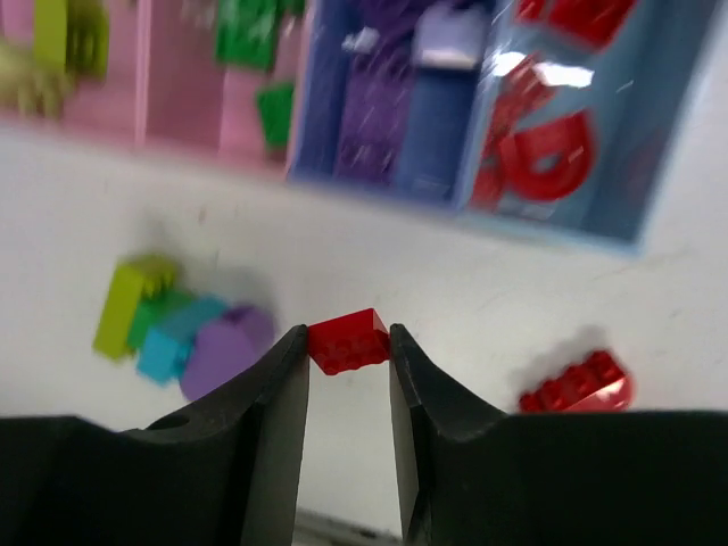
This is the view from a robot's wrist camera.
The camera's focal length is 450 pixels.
Q: Estimate depth: the small red brick at 347,338.
[A] 7.7 cm
[B] 13.8 cm
A: [B]
Q: I'm wondering how far the surface at 296,162 is from the surface at 352,231.
[A] 5.0 cm
[B] 1.9 cm
[C] 3.0 cm
[D] 8.2 cm
A: [D]
Q: Checking: how far is the surface at 564,61 from my camera right now?
[A] 38.3 cm
[B] 12.9 cm
[C] 22.2 cm
[D] 7.5 cm
A: [C]
Q: From where this photo was taken, how far away is the surface at 352,231?
[A] 27.0 cm
[B] 56.1 cm
A: [A]
Q: Of the surface at 296,162 and the surface at 564,179, which is a longer way from the camera?
[A] the surface at 296,162
[B] the surface at 564,179
A: [B]
Q: Which is closer to the camera if you compare the surface at 405,389 and the surface at 539,149?
[A] the surface at 539,149
[B] the surface at 405,389
A: [B]
